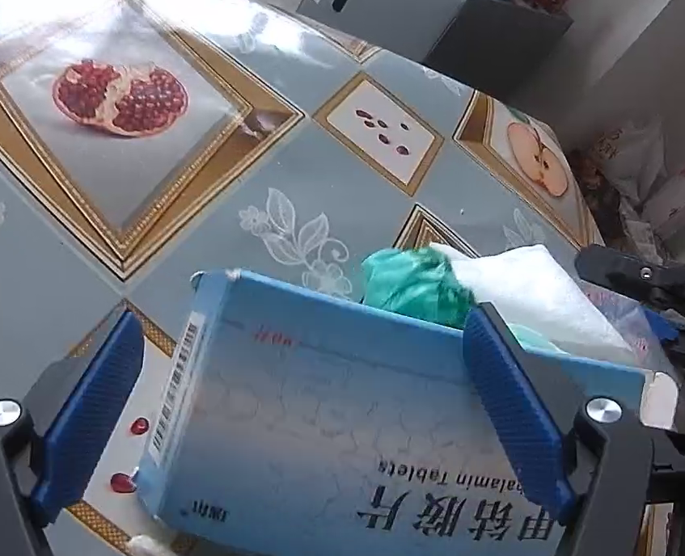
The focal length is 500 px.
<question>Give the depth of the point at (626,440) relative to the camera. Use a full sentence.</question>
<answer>Looking through the camera, the point at (626,440) is about 7.2 centimetres away.</answer>
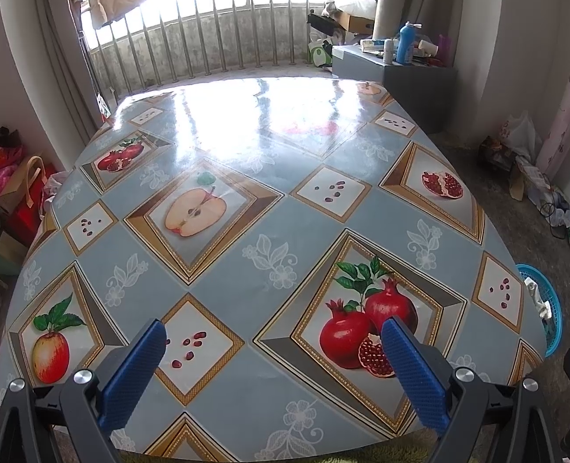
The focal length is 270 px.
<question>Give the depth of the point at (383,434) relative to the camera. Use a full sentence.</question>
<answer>Looking through the camera, the point at (383,434) is about 13.5 centimetres away.</answer>
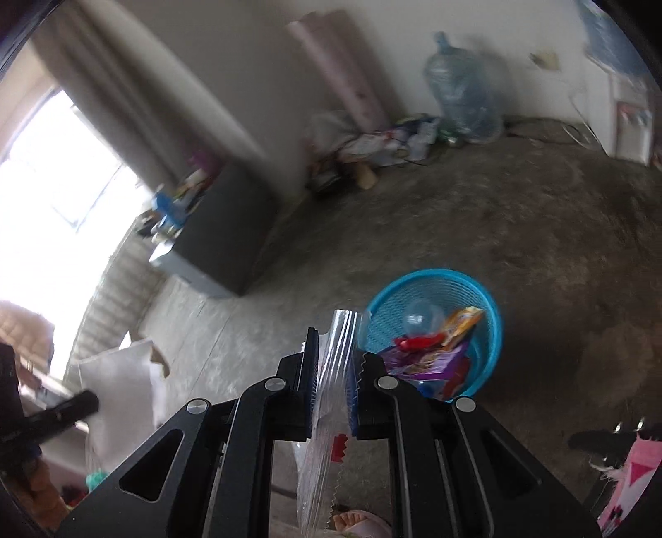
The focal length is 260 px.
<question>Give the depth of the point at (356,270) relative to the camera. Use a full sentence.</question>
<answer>Looking through the camera, the point at (356,270) is about 82.3 centimetres away.</answer>
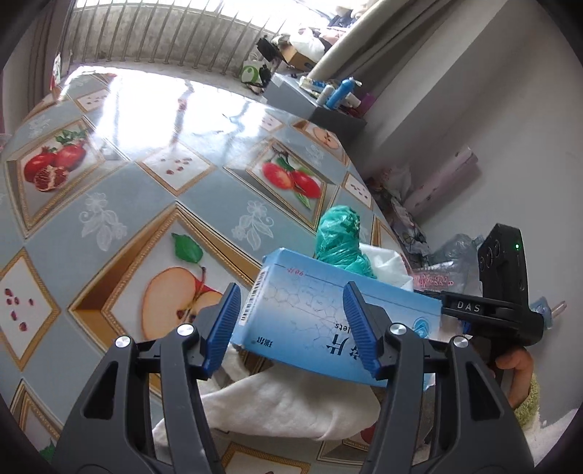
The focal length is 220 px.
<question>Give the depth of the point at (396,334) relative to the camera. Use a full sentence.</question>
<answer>Looking through the camera, the point at (396,334) is about 6.8 centimetres away.</answer>
